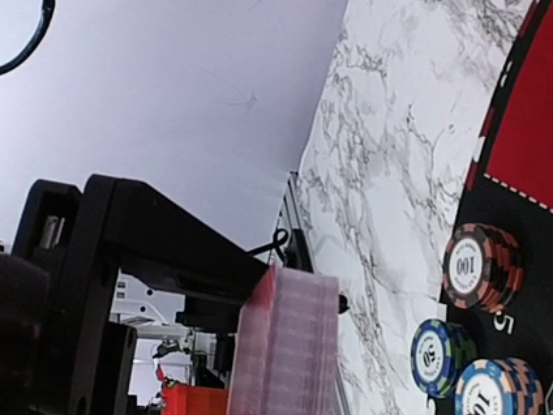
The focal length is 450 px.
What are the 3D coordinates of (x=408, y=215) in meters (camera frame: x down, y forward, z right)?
(0.006, 0.299, 0.090)

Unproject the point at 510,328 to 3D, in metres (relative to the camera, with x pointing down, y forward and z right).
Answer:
(0.054, 0.179, 0.105)

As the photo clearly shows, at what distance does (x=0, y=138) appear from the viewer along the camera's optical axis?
618 mm

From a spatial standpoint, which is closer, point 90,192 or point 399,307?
point 90,192

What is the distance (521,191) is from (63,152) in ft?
2.10

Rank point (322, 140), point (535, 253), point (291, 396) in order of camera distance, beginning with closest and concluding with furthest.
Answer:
1. point (291, 396)
2. point (535, 253)
3. point (322, 140)

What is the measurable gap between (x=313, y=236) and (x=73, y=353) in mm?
426

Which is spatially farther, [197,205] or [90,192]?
[197,205]

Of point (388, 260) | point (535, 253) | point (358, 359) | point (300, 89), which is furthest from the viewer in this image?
point (300, 89)

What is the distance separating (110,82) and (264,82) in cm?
21.6

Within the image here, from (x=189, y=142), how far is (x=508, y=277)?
0.54 metres

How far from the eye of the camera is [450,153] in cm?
25.4

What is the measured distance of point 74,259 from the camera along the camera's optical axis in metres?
0.11

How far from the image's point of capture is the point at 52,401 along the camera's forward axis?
100 millimetres

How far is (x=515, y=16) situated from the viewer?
199mm

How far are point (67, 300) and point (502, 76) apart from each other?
0.711 ft

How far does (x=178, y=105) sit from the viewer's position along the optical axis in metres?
0.61

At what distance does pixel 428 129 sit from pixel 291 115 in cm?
36.5

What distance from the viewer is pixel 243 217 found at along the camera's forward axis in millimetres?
737

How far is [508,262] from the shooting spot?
17.8 cm

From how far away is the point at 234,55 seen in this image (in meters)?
0.57

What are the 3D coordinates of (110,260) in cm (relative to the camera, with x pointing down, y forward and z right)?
(1.5, 12.5, -4.9)

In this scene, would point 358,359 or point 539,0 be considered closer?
point 539,0
